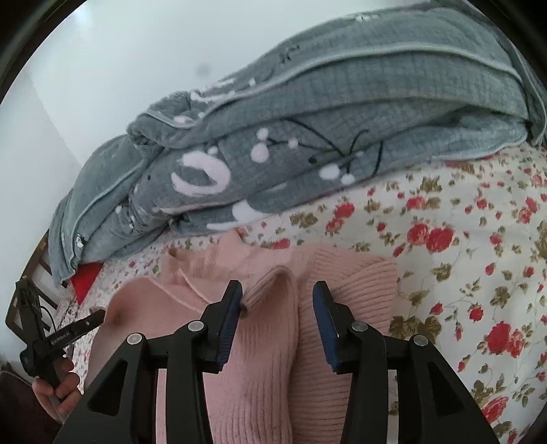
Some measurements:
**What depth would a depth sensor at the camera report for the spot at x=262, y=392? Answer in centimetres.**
9.7 cm

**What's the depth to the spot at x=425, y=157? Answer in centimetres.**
16.6 cm

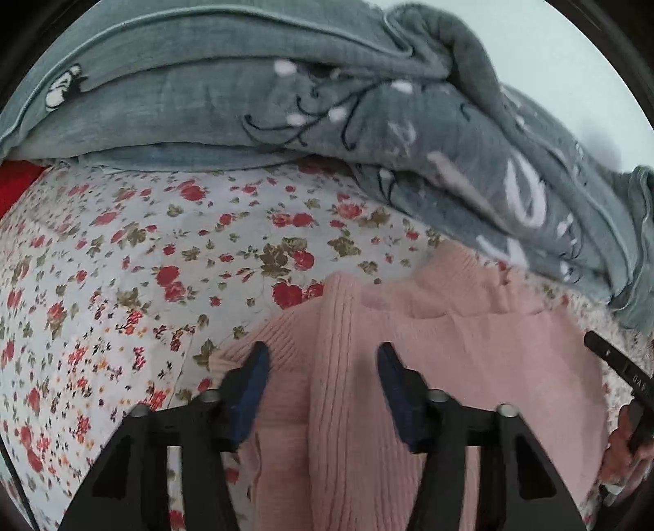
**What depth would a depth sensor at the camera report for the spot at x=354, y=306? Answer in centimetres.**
13.6 cm

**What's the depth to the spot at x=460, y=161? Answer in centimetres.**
17.8 cm

